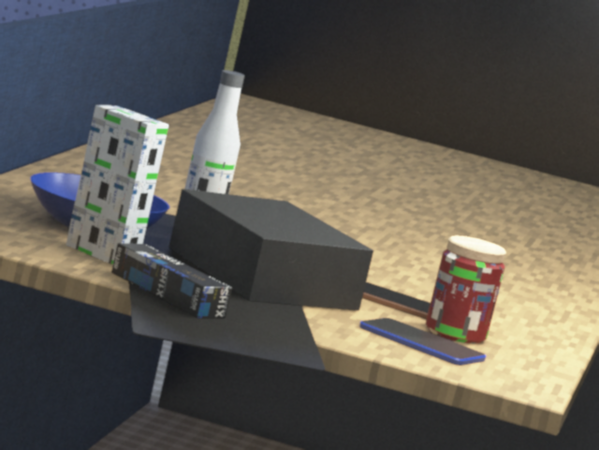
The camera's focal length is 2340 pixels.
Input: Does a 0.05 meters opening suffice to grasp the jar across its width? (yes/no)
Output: No.
